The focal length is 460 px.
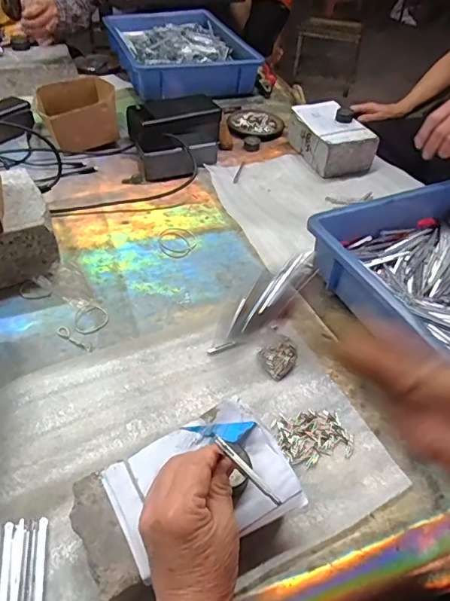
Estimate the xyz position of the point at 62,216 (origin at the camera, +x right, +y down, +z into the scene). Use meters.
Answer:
(-0.236, -0.122, 0.662)

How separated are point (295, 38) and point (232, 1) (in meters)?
0.437

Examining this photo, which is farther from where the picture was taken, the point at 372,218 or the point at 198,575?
the point at 372,218

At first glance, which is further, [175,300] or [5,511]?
[175,300]

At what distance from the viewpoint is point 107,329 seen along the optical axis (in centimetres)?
52.0

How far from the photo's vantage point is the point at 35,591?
1.096 ft

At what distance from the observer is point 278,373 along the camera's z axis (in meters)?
0.485

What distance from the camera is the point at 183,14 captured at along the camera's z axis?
3.849ft

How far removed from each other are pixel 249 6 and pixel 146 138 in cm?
149.8

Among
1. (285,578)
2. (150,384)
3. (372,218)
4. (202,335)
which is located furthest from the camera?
(372,218)

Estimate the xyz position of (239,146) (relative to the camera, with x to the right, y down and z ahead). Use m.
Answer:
(0.026, -0.278, 0.823)

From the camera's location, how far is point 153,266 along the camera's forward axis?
600 mm

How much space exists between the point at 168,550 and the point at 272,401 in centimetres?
21.3

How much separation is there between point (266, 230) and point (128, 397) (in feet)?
1.041

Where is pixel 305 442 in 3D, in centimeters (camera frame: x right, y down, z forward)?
(7.8, 13.7, 44.0)

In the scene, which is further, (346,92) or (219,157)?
(346,92)

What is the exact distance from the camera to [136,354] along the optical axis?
1.602ft

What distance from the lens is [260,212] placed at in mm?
680

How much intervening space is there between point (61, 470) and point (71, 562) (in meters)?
0.073

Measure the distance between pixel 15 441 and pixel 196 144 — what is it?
20.70 inches

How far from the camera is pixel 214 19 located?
3.656 ft

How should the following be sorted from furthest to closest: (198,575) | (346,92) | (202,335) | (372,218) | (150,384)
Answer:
(346,92)
(372,218)
(202,335)
(150,384)
(198,575)

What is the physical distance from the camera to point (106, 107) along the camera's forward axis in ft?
2.457
